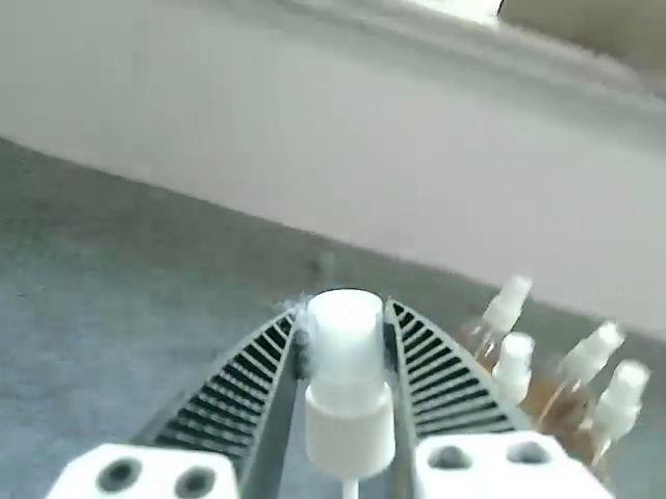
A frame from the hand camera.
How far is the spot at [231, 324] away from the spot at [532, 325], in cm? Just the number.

39.0

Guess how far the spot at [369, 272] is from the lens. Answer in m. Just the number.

0.632

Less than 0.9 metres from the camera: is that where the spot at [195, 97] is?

Yes.

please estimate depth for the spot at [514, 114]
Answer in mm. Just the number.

563

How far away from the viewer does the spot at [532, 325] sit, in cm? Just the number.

62.0

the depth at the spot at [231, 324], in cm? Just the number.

49.3

